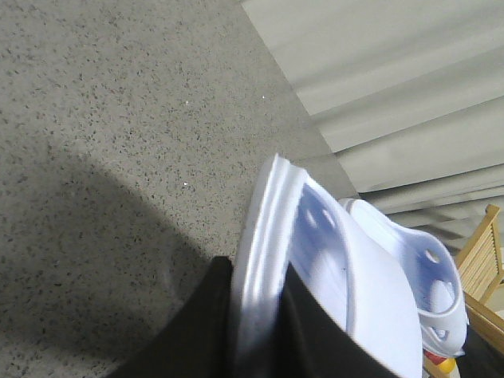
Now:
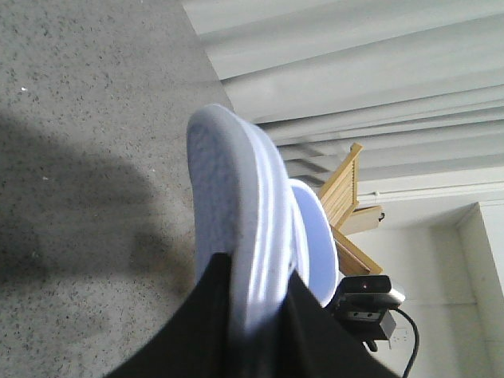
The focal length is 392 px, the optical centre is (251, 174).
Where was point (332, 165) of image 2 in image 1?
[467, 230]
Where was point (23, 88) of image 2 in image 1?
[185, 183]
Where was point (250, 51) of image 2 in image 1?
[361, 124]
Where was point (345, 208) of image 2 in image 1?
[490, 279]
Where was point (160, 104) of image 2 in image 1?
hidden
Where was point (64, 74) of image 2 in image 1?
[212, 168]
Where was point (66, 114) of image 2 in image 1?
[214, 200]
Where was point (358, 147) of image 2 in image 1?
[495, 209]
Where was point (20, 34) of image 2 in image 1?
[182, 142]
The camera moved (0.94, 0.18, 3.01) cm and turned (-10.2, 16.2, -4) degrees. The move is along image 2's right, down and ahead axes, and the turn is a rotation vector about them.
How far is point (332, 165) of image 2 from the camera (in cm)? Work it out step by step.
Match in image 1: (467, 230)
Lens distortion: small
Without the rotation = (467, 230) rotated by (10.2, -16.2, 4) degrees = (336, 167)
Disparity in x = 336 - 332 = 4 px, too small to triangulate
Depth by eye ~ 125.0 cm
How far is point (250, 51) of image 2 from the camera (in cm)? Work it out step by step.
Match in image 1: (361, 124)
Lens distortion: small
Without the rotation = (361, 124) rotated by (10.2, -16.2, 4) degrees = (255, 58)
Disparity in y = 58 - 51 = 7 px, too small to triangulate
Depth by eye ~ 70.3 cm
